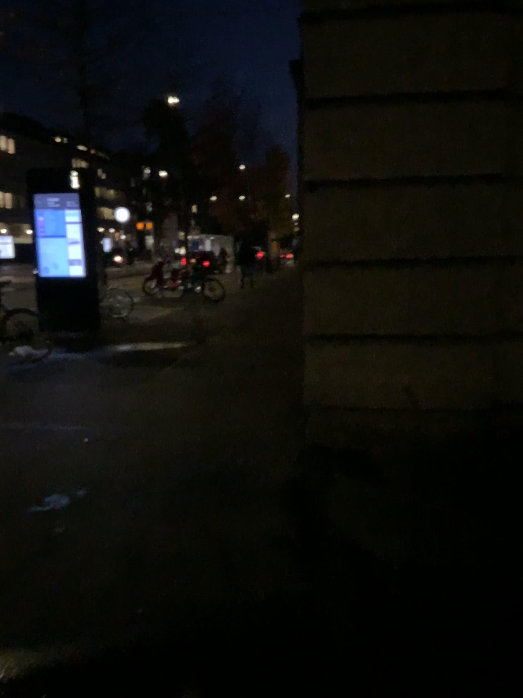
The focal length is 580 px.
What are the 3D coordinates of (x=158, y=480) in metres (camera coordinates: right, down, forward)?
(-0.62, 0.84, 3.54)

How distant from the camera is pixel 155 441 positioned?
4234 mm

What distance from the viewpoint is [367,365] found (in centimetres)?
398

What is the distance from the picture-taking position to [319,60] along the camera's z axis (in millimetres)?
3672

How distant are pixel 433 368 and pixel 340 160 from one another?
150cm

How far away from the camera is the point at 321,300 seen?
154 inches

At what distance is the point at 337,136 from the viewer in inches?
148

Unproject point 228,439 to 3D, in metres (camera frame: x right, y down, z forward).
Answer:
(-0.23, 0.72, 4.33)

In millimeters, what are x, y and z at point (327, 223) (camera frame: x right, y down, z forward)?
(437, -772, 3836)

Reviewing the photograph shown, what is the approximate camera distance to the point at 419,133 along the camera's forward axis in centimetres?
367

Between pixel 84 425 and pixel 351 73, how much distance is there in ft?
10.5

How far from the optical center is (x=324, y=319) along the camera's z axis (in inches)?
155

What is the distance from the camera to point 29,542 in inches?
109

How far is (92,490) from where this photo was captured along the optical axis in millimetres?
3367
